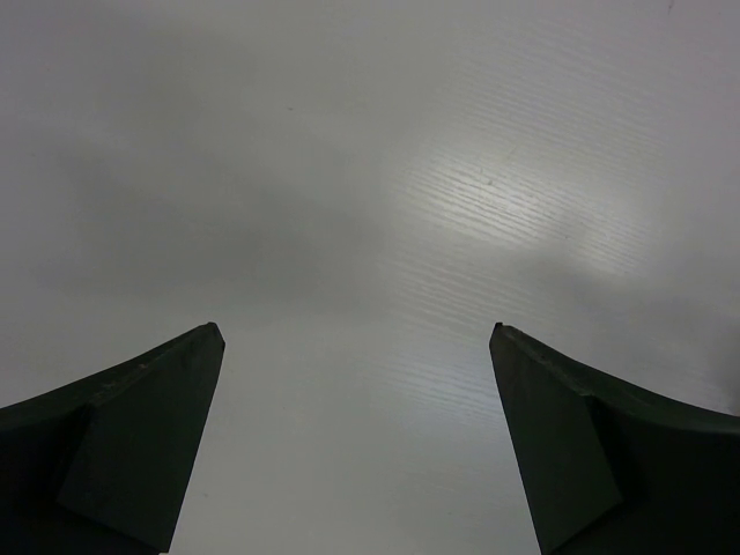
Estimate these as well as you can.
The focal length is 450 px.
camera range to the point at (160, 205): 250 mm.
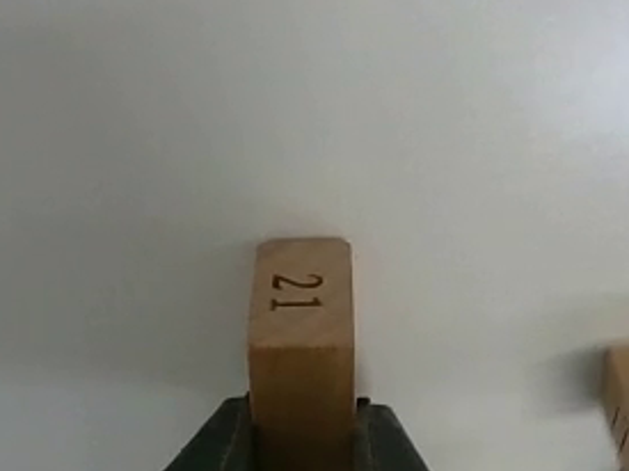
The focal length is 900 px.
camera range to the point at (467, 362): 151 mm.
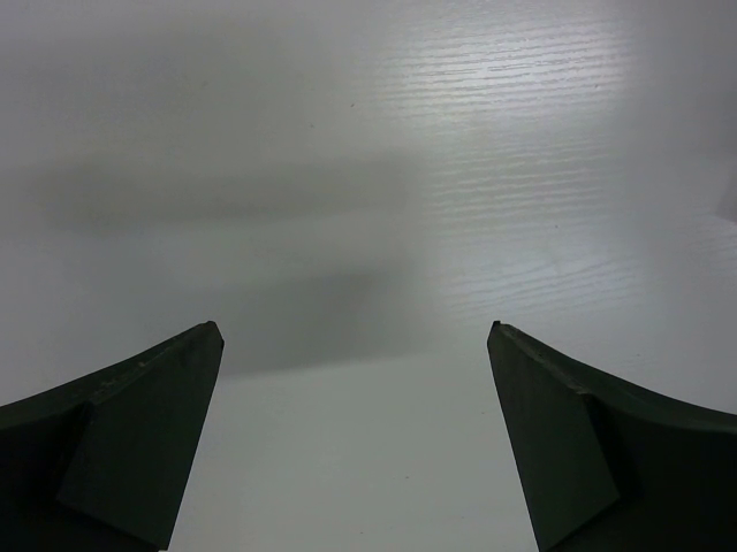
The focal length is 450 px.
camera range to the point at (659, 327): 235 mm.
